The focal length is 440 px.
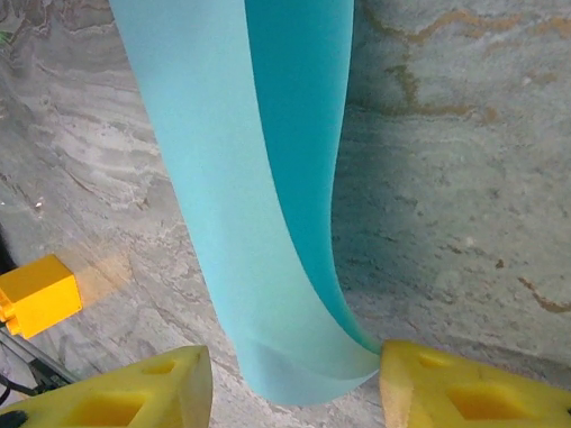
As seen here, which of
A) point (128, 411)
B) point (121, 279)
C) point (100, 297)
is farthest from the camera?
point (100, 297)

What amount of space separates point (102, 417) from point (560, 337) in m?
0.087

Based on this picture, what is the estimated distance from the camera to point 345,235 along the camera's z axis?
11.5 centimetres

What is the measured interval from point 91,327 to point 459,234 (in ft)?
0.946

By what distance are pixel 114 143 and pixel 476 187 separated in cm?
14.8

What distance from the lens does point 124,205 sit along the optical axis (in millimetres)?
200

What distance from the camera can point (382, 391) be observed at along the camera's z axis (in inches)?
3.69

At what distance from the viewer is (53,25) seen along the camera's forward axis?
7.09 inches

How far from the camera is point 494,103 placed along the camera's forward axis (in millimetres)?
78

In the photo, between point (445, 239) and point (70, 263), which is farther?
point (70, 263)

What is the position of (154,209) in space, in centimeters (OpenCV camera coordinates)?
(-5.4, -0.2, 18.2)

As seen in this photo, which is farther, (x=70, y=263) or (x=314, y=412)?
(x=70, y=263)

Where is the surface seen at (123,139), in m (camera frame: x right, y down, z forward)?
(-0.066, -0.030, 0.177)

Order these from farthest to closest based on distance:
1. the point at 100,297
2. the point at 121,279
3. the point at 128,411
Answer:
the point at 100,297 → the point at 121,279 → the point at 128,411

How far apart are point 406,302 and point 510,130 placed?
51mm

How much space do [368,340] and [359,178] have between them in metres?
0.038

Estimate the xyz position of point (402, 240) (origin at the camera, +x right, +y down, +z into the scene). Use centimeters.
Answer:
(2.8, 0.6, 10.4)

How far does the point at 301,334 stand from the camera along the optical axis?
0.324 feet

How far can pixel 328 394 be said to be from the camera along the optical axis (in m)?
0.110

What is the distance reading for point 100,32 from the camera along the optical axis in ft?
0.517

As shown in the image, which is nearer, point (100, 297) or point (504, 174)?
point (504, 174)

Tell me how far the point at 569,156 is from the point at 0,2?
9.71 inches

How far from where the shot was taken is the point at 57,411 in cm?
6.7
